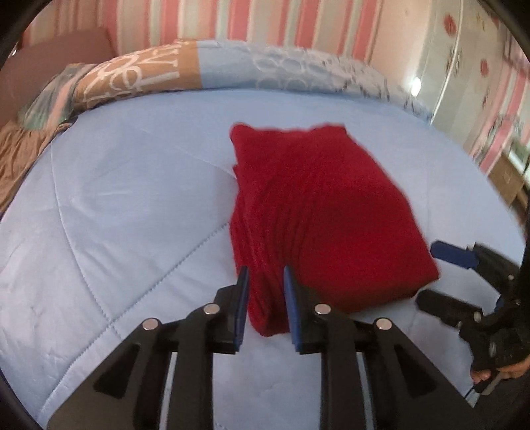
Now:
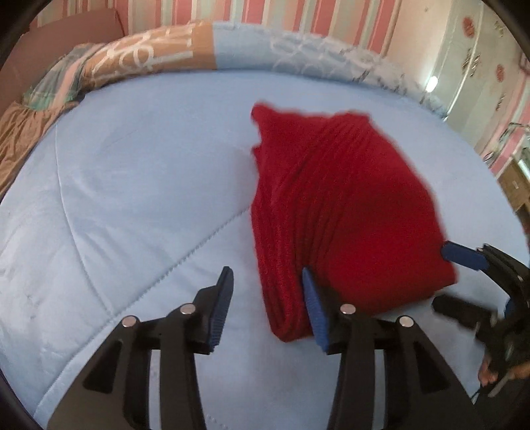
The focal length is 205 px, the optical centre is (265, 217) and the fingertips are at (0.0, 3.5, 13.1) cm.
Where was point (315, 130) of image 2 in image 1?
[289, 145]
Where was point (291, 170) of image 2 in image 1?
[264, 185]
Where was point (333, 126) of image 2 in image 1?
[306, 141]
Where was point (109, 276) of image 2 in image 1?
[107, 286]
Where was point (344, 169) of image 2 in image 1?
[315, 180]
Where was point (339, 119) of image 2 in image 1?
[314, 133]
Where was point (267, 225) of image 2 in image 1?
[243, 236]
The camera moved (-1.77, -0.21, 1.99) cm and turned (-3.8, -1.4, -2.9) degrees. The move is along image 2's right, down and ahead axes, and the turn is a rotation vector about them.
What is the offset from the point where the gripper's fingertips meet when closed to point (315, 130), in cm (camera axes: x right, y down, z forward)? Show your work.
Same point in image 1: (289, 145)
Lens distortion: too large to triangulate
Depth by eye ≈ 18.0 cm
Right of the camera ≈ 4.8 cm
Down from the camera ≈ -8.4 cm
From the fingertips = (right, down, depth) − fingertips = (4.8, -8.4, 18.0) − (0.0, 3.5, 13.1) = (4.8, -11.9, 4.9) cm
Between the fingers? no
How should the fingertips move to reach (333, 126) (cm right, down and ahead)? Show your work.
Same point in image 1: (306, 141)
Lens distortion: too large to triangulate
Depth by eye ≈ 18.2 cm
Right of the camera ≈ 6.8 cm
Down from the camera ≈ -9.0 cm
From the fingertips = (right, down, depth) − fingertips = (6.8, -9.0, 18.2) − (0.0, 3.5, 13.1) = (6.8, -12.5, 5.1) cm
Between the fingers? no
